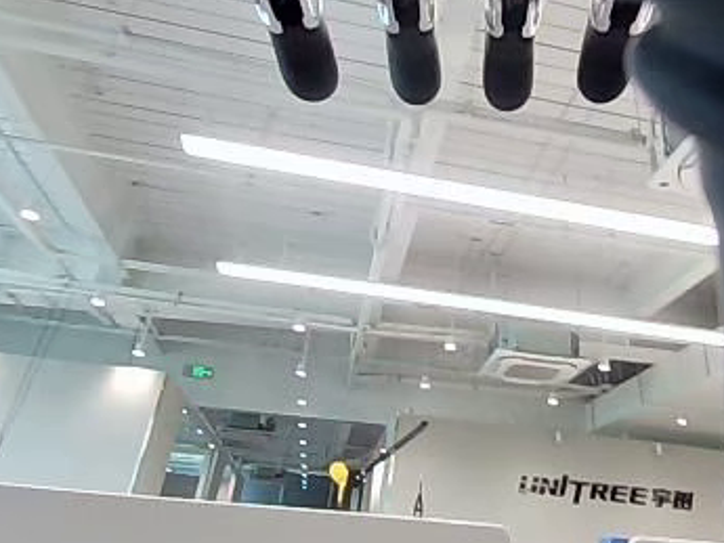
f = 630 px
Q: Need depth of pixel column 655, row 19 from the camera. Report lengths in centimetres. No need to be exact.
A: Close to 5 cm.
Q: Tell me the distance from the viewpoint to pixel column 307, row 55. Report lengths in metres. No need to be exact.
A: Estimated at 0.18 m.
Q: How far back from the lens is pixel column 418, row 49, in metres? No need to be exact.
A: 0.17 m, roughly.
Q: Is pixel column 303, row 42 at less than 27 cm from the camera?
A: yes
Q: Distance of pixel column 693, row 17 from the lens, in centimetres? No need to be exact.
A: It's roughly 5 cm from the lens.
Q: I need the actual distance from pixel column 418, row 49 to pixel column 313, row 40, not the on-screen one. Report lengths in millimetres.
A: It's about 29 mm.
